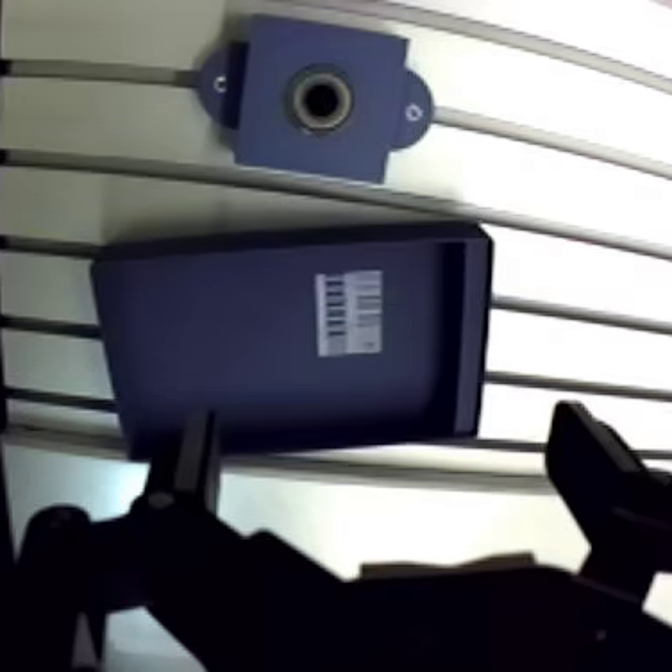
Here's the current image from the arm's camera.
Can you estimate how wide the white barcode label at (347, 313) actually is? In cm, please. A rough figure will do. I'd estimate 4 cm.
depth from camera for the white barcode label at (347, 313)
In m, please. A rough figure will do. I'd say 0.38 m.
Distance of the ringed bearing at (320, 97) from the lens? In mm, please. Maybe 312 mm.
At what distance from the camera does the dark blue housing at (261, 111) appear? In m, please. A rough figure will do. It's about 0.31 m away.
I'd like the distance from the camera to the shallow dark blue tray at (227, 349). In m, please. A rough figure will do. Looks like 0.39 m.
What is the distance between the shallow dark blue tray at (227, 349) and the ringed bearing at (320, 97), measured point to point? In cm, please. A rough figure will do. Best guess: 15 cm.
